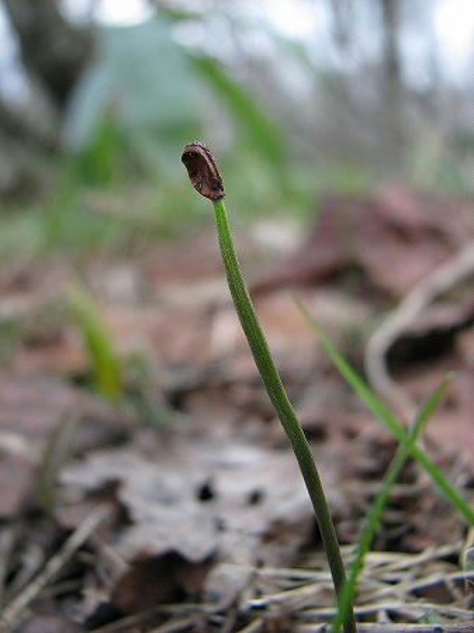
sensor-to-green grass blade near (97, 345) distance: 0.24 meters
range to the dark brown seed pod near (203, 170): 0.14 meters
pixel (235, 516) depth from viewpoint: 0.19 meters
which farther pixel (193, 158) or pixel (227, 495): pixel (227, 495)
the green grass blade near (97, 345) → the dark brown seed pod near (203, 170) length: 0.11 meters
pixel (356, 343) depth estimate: 0.25 meters
